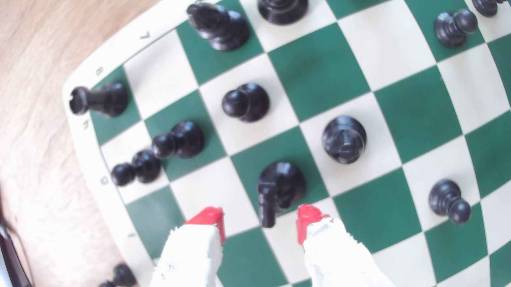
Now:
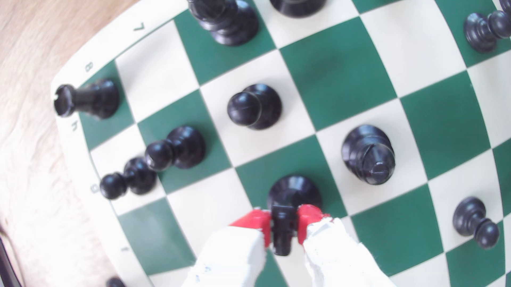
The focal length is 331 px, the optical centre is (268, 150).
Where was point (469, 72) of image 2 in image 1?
[439, 66]
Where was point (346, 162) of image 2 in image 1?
[325, 148]
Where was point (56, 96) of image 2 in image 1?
[71, 97]
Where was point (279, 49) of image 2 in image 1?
[267, 53]
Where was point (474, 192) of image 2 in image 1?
[448, 175]
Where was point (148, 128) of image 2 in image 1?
[154, 124]
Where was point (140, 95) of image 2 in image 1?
[146, 95]
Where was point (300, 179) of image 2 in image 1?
[287, 165]
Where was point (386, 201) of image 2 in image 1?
[364, 184]
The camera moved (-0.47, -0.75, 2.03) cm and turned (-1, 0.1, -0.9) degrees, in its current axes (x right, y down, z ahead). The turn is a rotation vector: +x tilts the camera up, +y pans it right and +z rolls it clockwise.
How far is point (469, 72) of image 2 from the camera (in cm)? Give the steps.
In image 1: (439, 66)
Lens distortion: too large to triangulate
Depth ≈ 11.3 cm
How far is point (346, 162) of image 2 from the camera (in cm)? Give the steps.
In image 1: (325, 148)
Lens distortion: small
Without the rotation = (325, 148) rotated by (1, -0.1, 0.9) degrees = (324, 143)
Shift in x = 324 − 346 = -22 px
Pixels from centre = 324 − 268 = 56 px
Depth = (focal length × move right − pixels from centre × move ahead) ÷ shift = (331 × (-0.47) − 56 × 2.03) ÷ (-22) = (-155.57 − 113.68) ÷ (-22) = -269.25 ÷ (-22) = 12.2 cm
